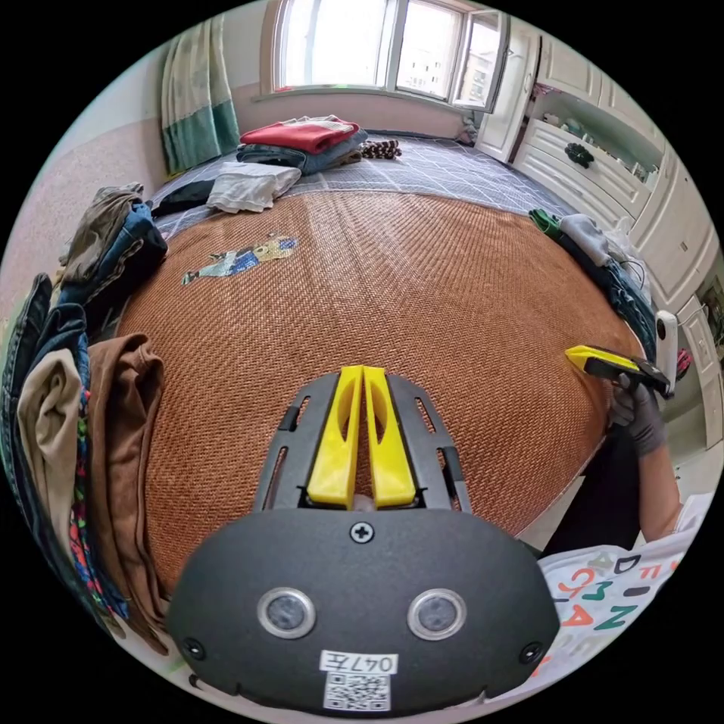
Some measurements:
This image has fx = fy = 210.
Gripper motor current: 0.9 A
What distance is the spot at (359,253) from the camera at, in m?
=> approx. 0.347 m
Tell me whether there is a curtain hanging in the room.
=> Yes, a curtain is hanging in the room.
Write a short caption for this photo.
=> Gripper over a bed with folded clothes
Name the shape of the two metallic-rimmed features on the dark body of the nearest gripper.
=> Round
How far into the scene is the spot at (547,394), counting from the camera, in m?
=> approx. 0.243 m
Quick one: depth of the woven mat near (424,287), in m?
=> approx. 0.317 m
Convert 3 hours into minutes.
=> 180 minutes
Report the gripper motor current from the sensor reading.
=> The gripper motor current is 0.9 A.
